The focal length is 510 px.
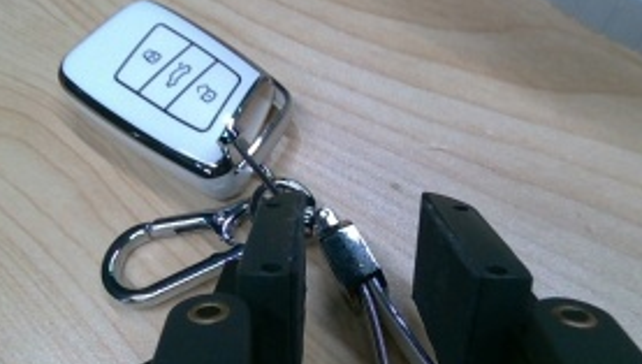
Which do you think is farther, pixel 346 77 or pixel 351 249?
pixel 346 77

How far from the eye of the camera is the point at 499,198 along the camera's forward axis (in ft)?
0.413

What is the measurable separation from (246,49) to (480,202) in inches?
3.35

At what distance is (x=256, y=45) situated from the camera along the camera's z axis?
160mm

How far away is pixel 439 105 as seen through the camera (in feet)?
0.467

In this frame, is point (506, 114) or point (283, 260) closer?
point (283, 260)

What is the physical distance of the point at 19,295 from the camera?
0.124m

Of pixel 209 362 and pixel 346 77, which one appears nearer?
pixel 209 362

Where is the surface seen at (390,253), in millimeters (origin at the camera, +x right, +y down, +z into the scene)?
(17, 17, 121)

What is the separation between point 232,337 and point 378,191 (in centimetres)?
7.4

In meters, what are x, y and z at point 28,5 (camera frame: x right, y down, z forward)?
(-0.103, -0.062, 0.181)

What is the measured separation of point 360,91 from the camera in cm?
14.7

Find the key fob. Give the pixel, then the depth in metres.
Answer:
[170,86], 0.128 metres

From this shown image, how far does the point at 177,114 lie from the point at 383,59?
2.50 inches

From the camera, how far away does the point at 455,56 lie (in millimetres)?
151

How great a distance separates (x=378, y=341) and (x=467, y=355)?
32 mm

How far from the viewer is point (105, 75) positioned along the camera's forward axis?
0.428ft

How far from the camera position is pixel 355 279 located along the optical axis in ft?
0.304
